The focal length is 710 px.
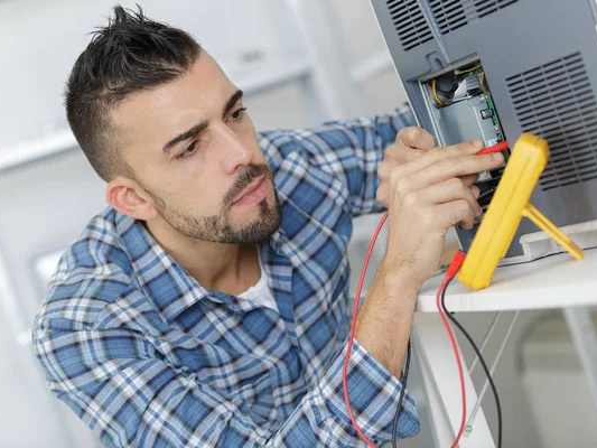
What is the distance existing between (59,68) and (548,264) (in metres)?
1.40

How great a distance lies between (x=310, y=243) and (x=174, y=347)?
0.35 metres

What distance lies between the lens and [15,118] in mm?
1784

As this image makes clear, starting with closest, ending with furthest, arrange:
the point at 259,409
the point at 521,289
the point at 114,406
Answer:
the point at 521,289 → the point at 114,406 → the point at 259,409

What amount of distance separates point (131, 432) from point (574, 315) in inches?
37.5

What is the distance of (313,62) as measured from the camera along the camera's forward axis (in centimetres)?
182

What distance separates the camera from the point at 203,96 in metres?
1.17

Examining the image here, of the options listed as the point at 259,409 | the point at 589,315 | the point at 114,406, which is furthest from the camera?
the point at 589,315

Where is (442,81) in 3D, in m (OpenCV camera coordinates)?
(0.19, -0.19, 0.92)

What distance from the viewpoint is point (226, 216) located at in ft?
4.03

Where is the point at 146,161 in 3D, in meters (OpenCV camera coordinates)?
(-0.27, -0.11, 1.23)

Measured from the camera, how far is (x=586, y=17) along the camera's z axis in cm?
70

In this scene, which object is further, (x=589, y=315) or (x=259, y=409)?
(x=589, y=315)

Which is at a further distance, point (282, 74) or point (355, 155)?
point (282, 74)

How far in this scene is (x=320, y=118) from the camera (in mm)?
1894

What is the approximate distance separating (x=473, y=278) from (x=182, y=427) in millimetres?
512

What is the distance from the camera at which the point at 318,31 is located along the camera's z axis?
6.02 ft

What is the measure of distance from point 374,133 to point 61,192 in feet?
2.84

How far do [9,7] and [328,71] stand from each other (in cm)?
83

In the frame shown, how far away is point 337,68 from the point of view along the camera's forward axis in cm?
184

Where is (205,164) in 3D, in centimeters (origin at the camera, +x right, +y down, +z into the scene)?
(-16, -10, 119)

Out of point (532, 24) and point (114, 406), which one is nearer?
point (532, 24)

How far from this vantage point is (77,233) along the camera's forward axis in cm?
184
